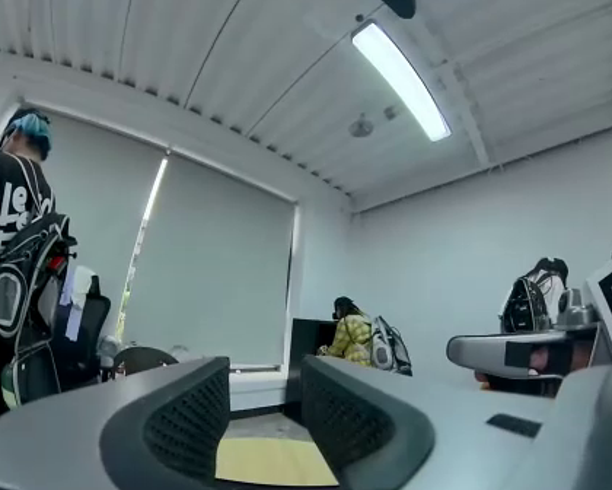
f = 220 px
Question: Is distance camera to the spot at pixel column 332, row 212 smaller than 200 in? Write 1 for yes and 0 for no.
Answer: 1

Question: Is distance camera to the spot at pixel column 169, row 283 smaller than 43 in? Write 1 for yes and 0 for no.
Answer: 0

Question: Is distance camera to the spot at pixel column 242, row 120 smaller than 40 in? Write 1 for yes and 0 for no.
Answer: 0

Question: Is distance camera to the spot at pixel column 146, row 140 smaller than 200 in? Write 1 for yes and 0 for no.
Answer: 1

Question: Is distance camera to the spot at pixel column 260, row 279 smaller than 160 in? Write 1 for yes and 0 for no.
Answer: 1

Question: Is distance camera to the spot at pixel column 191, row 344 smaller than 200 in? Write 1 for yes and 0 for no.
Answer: 1

